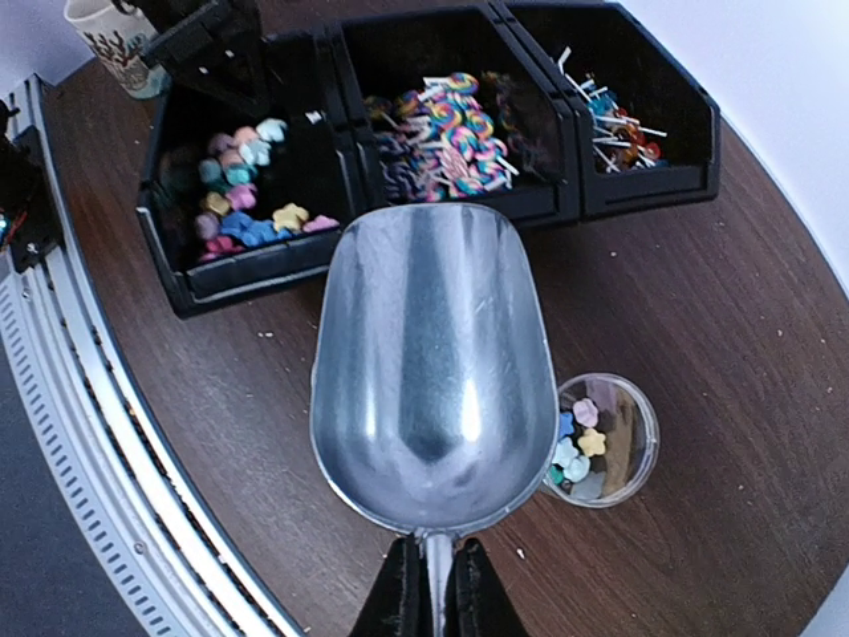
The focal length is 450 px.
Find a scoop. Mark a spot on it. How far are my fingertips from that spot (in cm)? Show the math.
Where the fingertips would meet: at (438, 556), depth ≈ 9.2 cm
Scoop: at (434, 417), depth ≈ 11.4 cm
Ahead = object depth - fingertip depth = 11.4 - 9.2 = 2.2 cm
Right of the fingertips ≈ -0.1 cm
Down from the fingertips ≈ -2.8 cm
Total distance = √(ahead² + right² + down²) = √(2.2² + (-0.1)² + (-2.8)²) = 3.6 cm
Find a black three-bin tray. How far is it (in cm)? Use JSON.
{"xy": [328, 69], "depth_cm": 24.7}
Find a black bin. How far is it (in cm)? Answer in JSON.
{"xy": [612, 45], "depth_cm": 30.8}
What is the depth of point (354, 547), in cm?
31.4
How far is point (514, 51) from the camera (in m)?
0.25
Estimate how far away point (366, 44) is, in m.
0.28
